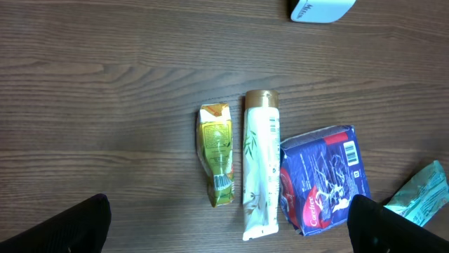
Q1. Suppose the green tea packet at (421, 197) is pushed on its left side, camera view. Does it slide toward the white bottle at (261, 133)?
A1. no

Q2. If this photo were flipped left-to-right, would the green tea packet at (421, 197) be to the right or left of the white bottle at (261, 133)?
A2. left

